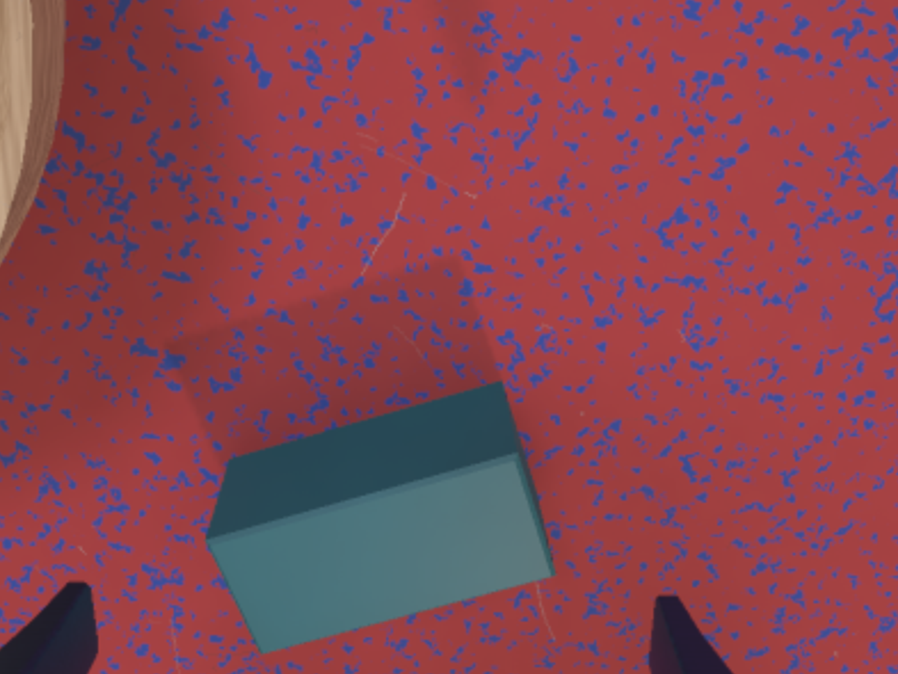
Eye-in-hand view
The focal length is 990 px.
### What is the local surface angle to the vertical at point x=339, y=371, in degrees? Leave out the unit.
90

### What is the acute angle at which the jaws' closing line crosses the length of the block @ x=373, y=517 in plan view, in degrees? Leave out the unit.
18

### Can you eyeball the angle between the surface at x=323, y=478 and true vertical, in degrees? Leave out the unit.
0

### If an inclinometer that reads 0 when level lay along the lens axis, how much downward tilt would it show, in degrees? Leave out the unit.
66

